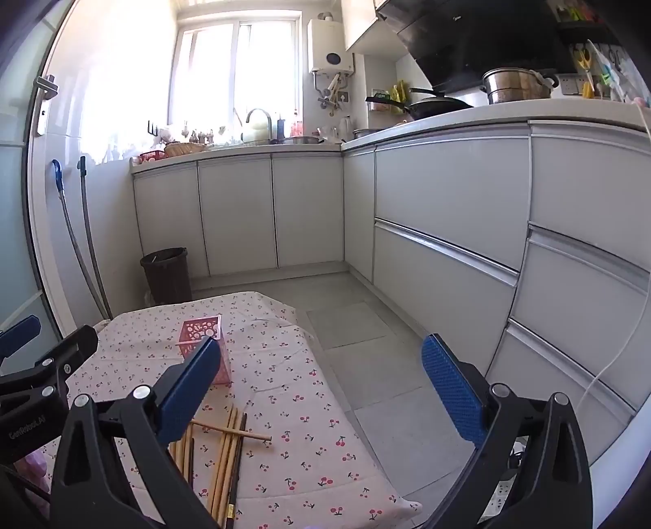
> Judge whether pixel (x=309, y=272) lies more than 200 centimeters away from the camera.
Nope.
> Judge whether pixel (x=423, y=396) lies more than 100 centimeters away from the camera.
Nope.
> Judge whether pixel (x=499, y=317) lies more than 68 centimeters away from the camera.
Nope.
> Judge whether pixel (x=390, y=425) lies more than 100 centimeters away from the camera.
Nope.
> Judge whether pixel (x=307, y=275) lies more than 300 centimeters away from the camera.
Nope.
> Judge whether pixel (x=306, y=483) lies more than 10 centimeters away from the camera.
Yep.
